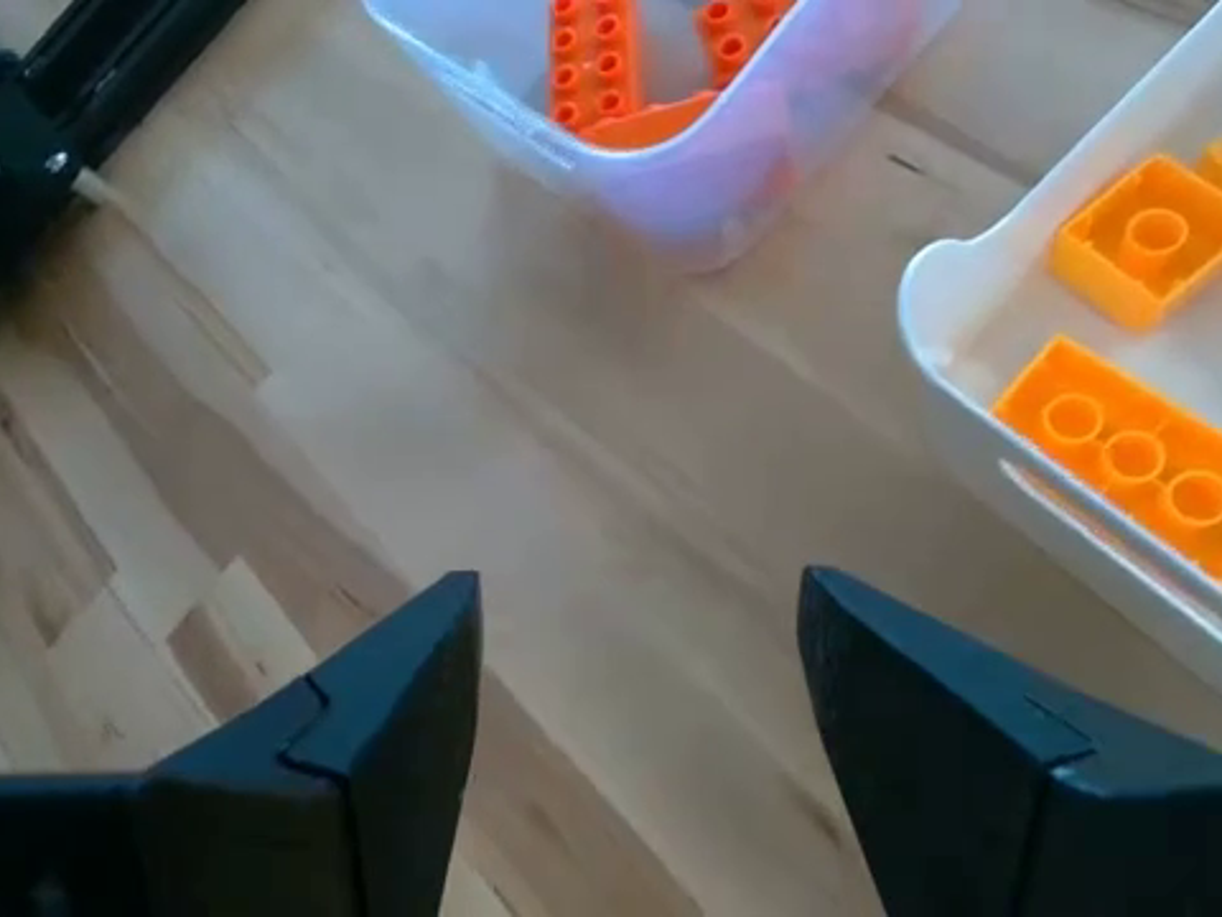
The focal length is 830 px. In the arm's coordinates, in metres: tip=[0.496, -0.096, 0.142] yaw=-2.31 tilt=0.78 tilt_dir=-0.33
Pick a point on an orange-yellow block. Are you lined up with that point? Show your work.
Orange-yellow block: at (1179, 475)
Going straight down, the gripper lands at: (795, 682)
Offset right in the image ≈ 0.099 m
Offset up in the image ≈ 0.044 m
Image right, in the arm's axes = (cos(yaw), sin(yaw)) = (cos(-2.31), sin(-2.31)) = (-0.674, -0.739)
Image up, in the arm's axes = (-sin(yaw), cos(yaw)) = (0.739, -0.674)
Move = offset right * image right + offset up * image up = 0.099 * (-0.674, -0.739) + 0.044 * (0.739, -0.674) = (-0.034, -0.103) m
Goal = tip + move = (0.496, -0.096) + (-0.034, -0.103) = (0.462, -0.199) m
Distance to move = sqrt((-0.034)^2 + (-0.103)^2) = 0.108 m
Lined up (within 0.02 m)? 0.108 >= 0.02, so no
